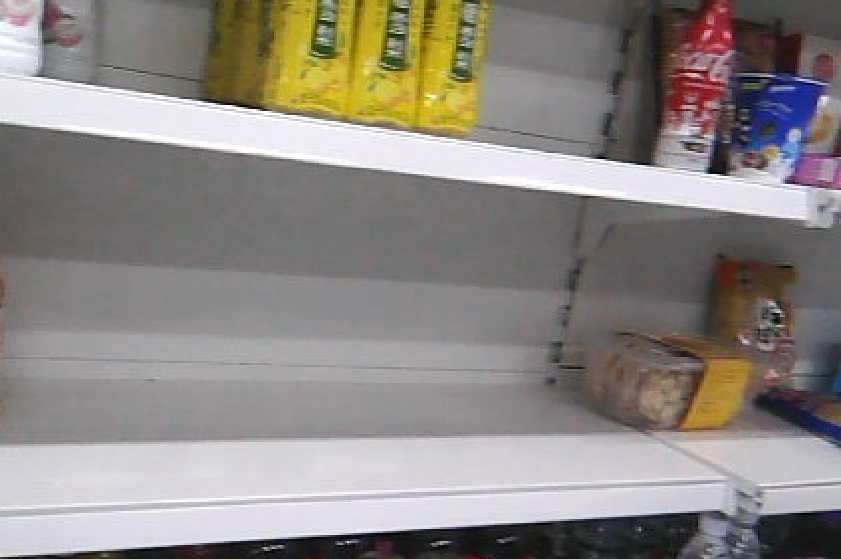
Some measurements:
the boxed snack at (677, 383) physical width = 11cm
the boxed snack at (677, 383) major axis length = 18cm
